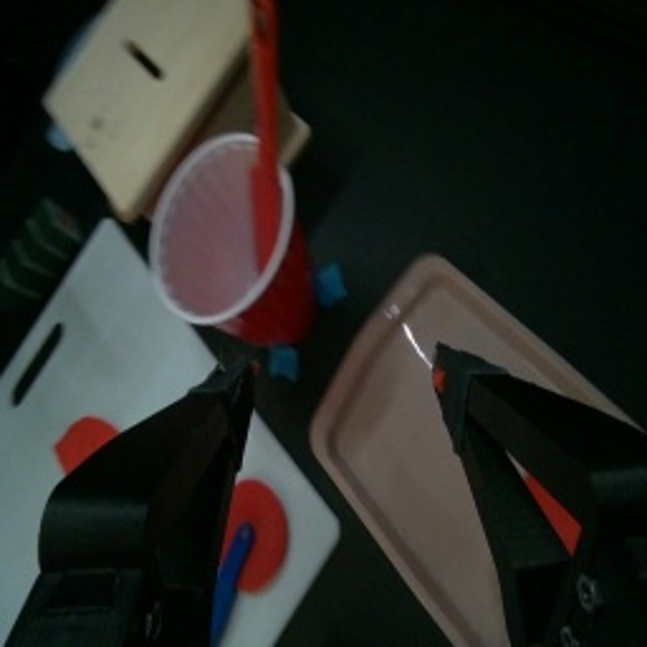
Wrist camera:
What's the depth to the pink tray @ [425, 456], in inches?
around 10.9 in
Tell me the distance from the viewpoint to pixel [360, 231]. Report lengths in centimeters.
around 33.9 cm
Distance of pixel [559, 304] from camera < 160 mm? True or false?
false
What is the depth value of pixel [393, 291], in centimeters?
around 30.1 cm
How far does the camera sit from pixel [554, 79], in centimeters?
around 31.8 cm
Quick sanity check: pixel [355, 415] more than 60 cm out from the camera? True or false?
false
